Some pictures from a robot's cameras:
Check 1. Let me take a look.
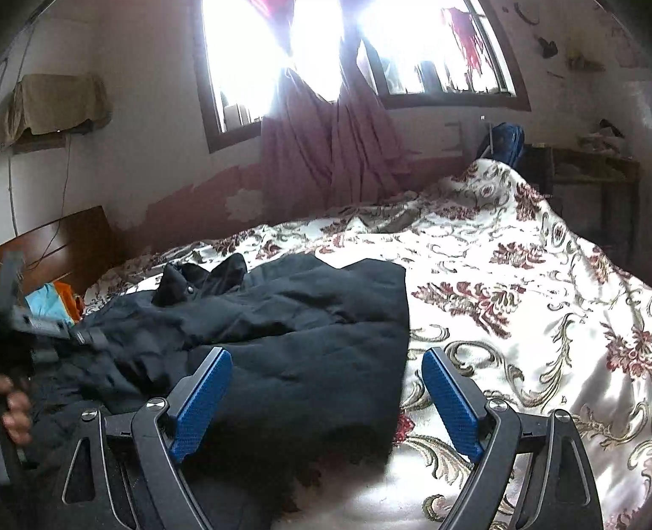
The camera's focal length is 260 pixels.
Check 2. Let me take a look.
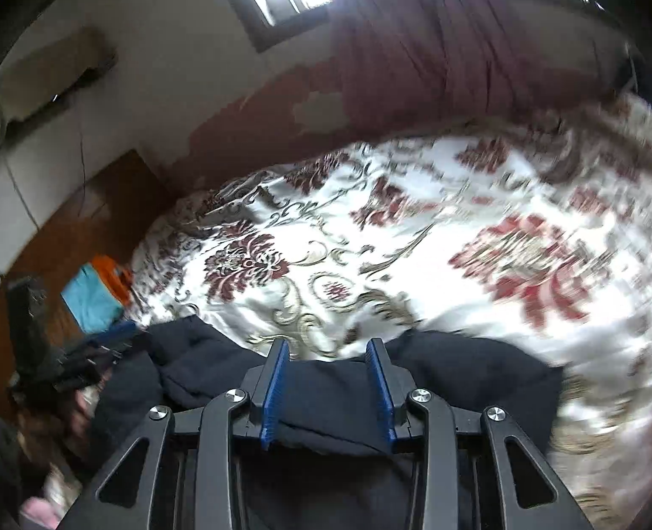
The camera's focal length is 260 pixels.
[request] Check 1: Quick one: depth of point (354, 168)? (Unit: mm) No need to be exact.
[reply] roughly 1127 mm
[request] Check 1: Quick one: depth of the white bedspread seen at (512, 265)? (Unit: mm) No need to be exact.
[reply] roughly 461 mm
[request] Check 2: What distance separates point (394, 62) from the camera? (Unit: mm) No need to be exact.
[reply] roughly 615 mm
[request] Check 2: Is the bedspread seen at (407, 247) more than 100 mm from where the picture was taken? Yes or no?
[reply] yes
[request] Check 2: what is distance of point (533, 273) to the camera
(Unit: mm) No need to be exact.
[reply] roughly 172 mm
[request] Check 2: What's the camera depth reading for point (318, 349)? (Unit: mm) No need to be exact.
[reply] roughly 314 mm
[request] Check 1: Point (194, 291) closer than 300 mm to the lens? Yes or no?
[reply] no
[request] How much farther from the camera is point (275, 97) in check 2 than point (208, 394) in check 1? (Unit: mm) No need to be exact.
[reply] 777 mm
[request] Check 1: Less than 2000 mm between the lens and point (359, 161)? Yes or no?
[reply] yes
